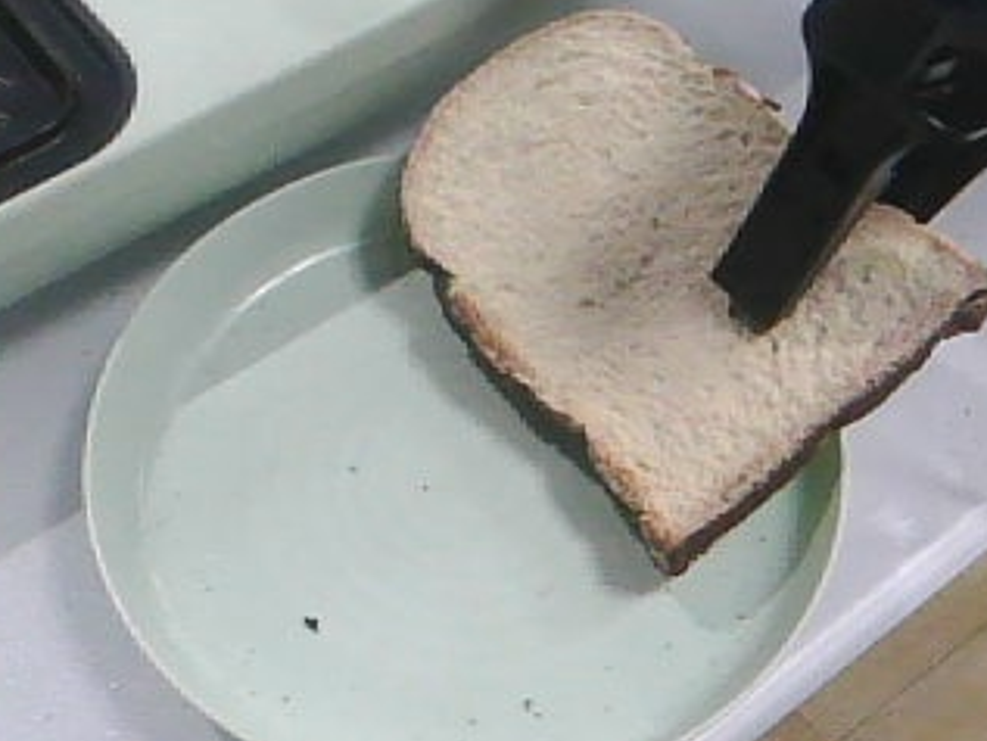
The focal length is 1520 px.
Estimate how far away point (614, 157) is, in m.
0.398
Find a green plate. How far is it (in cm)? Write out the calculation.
Location: (359, 561)
Edge pixels: (129, 329), (722, 708)
Span in pixels = sqrt((722 - 129)**2 + (708 - 329)**2) = 704 px
Real span ~ 17.5 cm
Depth = focal length * real span / span in pixels = 1520 * 17.5 / 704 = 37.8 cm
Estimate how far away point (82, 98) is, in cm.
36.8
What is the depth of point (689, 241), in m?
0.387
